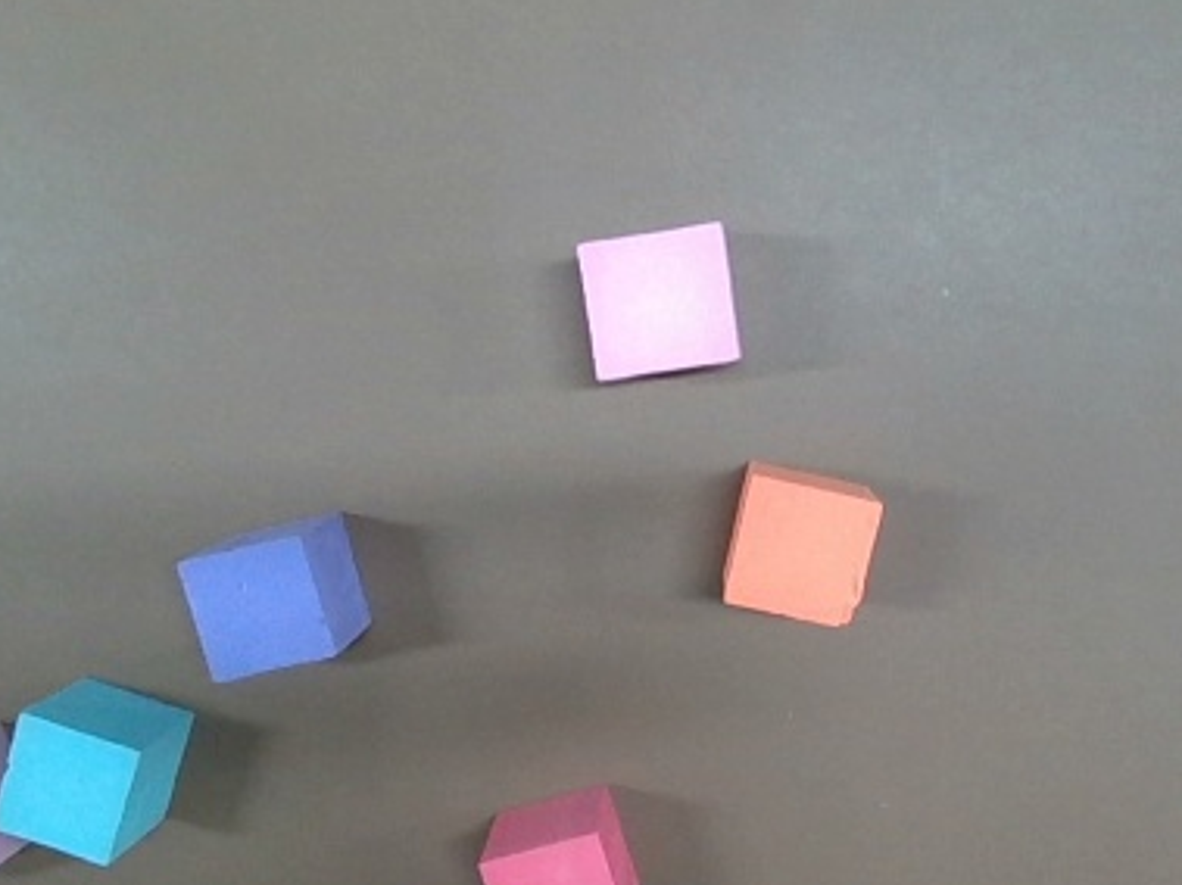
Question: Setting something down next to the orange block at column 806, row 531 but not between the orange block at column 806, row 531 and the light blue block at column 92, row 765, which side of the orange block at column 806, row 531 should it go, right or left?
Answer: Right.

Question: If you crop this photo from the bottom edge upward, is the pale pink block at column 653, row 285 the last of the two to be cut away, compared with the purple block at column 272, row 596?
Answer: Yes.

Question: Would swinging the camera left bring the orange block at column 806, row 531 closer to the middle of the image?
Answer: No.

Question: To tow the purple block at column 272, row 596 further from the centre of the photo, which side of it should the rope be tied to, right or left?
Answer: Left.

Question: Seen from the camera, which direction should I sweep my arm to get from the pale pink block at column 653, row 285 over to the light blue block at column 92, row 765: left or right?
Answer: Left.

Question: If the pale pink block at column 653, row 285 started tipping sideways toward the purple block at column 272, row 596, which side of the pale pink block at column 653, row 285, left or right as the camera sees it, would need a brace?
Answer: Left.

